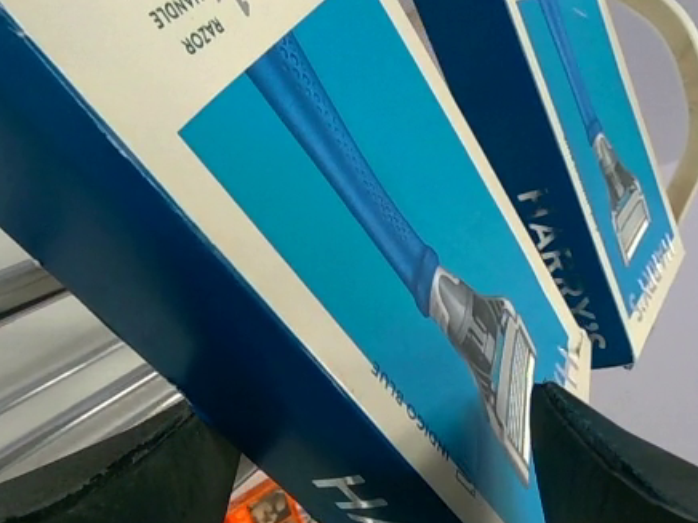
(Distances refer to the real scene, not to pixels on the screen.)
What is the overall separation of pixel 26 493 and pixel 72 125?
0.152ft

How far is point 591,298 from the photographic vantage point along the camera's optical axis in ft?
0.770

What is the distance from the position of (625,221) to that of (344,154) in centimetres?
17.8

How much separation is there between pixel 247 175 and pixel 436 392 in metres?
0.060

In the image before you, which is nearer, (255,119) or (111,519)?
(111,519)

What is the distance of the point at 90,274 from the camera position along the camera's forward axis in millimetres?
99

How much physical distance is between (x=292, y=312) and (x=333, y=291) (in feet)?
0.037

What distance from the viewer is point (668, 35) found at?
0.944 ft

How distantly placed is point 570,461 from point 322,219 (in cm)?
6.2

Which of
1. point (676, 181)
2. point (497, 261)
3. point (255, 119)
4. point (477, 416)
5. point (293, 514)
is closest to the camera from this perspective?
point (255, 119)

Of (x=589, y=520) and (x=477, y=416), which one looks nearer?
(x=589, y=520)

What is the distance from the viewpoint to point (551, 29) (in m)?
0.231

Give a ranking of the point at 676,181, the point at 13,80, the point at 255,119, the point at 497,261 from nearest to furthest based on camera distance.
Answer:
the point at 13,80
the point at 255,119
the point at 497,261
the point at 676,181

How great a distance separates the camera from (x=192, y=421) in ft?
0.378

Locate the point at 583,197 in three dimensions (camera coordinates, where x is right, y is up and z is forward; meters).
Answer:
(0.086, 0.024, 0.226)

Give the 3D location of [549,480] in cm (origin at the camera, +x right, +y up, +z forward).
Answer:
(4.1, -4.5, 12.3)

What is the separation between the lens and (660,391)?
2.596ft

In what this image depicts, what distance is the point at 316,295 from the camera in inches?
4.18

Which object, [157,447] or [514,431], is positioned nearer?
[157,447]

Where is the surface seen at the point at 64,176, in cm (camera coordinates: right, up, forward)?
(-3.8, 1.1, 8.9)

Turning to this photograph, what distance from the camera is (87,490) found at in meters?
0.082

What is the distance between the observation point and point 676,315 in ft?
2.573

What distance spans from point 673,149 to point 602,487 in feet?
2.502
